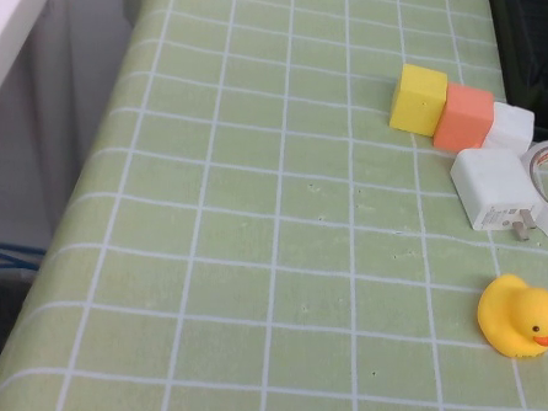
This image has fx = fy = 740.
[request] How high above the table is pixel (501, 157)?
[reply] 2.6 centimetres
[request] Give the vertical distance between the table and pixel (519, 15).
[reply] 3.0 centimetres
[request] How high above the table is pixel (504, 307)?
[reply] 2.1 centimetres
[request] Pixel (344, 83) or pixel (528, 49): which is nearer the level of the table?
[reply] Pixel (344, 83)
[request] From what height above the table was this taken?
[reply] 34.9 centimetres
